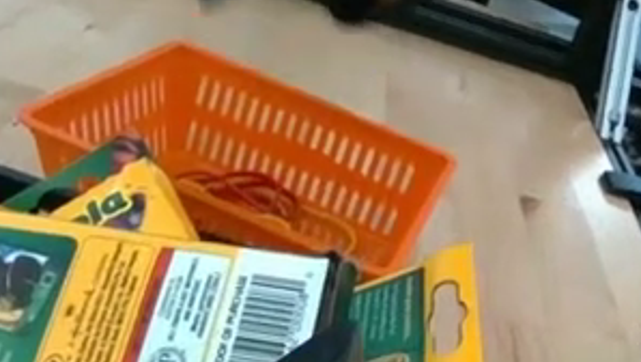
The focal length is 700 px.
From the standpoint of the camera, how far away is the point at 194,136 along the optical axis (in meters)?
0.38

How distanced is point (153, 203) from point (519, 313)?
7.71 inches

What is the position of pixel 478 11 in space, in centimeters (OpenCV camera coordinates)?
(16.3, -17.3, 70.9)

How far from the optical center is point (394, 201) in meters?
0.34

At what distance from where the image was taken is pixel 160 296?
0.19m

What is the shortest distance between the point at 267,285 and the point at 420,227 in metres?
0.13

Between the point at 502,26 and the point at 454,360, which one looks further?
the point at 502,26

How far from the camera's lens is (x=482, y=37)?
66.2 cm

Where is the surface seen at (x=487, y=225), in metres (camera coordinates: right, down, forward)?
(0.099, 0.026, 0.404)

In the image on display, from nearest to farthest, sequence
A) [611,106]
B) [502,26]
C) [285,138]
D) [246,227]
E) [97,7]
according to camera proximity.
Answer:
[246,227], [285,138], [97,7], [611,106], [502,26]

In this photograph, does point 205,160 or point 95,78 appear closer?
point 95,78

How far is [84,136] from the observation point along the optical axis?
0.31 meters

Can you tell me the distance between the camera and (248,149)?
14.49 inches

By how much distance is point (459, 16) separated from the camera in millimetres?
683

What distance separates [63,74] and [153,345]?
0.29 m

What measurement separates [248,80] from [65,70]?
13.6 cm

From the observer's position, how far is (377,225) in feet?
1.15

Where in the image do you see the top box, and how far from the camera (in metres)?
[100, 335], 0.182 metres
